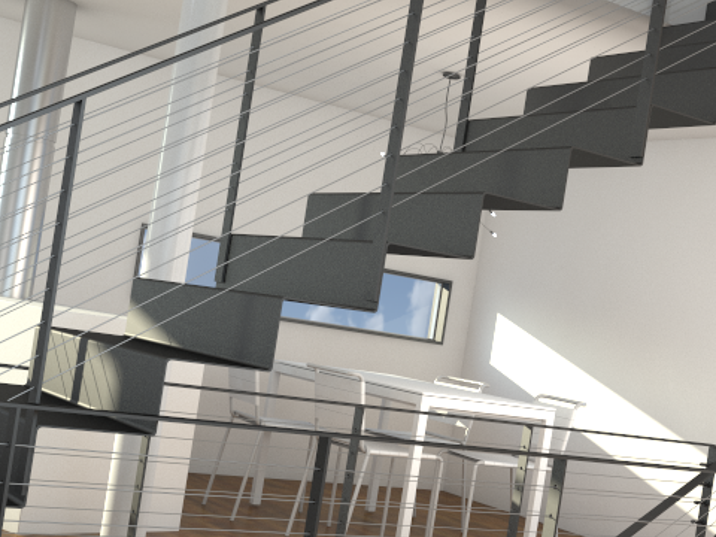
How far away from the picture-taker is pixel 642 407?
22.5 feet

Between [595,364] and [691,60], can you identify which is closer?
[691,60]

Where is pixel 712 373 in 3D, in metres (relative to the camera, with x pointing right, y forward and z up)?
(1.77, 6.46, -0.52)

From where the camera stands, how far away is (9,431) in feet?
8.74

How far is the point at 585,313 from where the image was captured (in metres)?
7.40

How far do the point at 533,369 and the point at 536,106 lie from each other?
3581mm

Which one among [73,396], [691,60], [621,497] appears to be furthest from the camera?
[621,497]

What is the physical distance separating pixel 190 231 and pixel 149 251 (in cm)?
15

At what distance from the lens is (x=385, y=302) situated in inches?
322

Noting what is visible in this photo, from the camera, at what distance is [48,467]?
16.7 feet

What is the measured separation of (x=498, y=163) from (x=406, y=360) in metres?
4.62

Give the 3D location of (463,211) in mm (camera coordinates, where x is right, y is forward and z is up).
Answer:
(262, 3299, 143)

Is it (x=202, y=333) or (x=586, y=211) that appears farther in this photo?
(x=586, y=211)

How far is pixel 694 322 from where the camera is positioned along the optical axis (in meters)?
6.63

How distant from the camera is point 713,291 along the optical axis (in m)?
6.55

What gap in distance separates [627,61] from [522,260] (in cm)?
368

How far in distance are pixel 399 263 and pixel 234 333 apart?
498 centimetres

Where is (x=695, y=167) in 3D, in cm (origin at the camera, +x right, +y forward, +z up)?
(176, 681, 53)

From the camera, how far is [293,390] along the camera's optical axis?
779 centimetres

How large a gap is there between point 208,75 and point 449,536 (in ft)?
9.37

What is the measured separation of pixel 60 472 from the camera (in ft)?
16.9

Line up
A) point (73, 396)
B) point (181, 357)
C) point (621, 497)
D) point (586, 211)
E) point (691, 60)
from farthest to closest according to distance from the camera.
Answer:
point (586, 211), point (621, 497), point (691, 60), point (73, 396), point (181, 357)

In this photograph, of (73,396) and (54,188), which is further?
(54,188)
